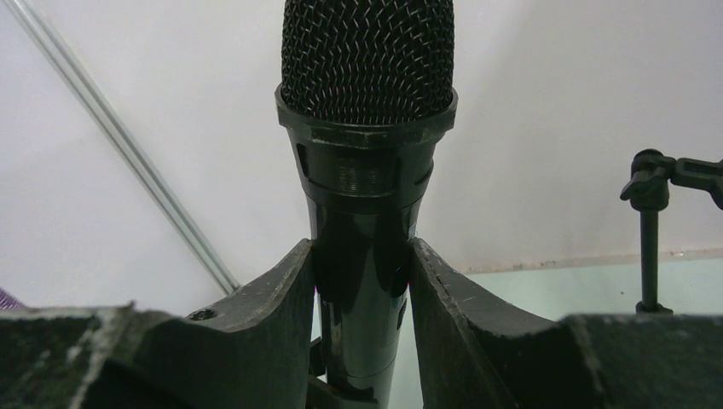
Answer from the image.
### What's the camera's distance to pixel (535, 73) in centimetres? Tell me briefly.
Approximately 45.5 cm.

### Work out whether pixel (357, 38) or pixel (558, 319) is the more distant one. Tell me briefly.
It's pixel (558, 319).

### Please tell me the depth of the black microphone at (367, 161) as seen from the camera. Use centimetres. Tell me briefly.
10.0 cm from the camera.

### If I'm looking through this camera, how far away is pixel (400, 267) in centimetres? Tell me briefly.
Roughly 13.2 cm from the viewpoint.

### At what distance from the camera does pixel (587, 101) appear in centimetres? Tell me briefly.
Looks like 45.5 cm.

